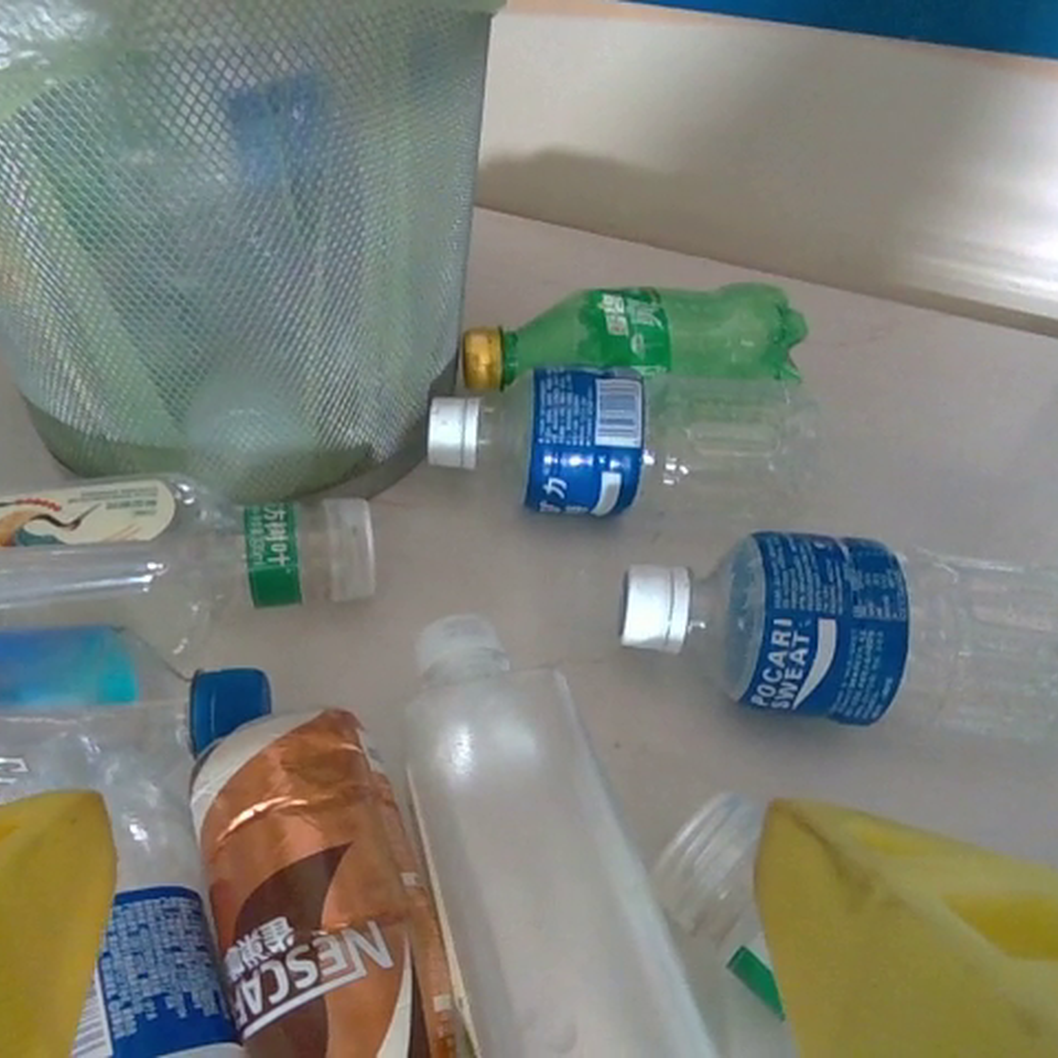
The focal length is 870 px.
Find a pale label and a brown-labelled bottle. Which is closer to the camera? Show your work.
Pale label: at (100, 532), depth ~ 30.6 cm
Brown-labelled bottle: at (309, 882), depth ~ 21.9 cm
Depths: 21.9 < 30.6
Answer: brown-labelled bottle
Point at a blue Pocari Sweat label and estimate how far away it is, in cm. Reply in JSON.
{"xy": [827, 622], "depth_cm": 27.8}
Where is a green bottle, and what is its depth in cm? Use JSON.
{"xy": [651, 331], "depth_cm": 39.4}
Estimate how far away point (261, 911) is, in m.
0.22
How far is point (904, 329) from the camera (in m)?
0.49
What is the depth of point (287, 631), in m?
0.35
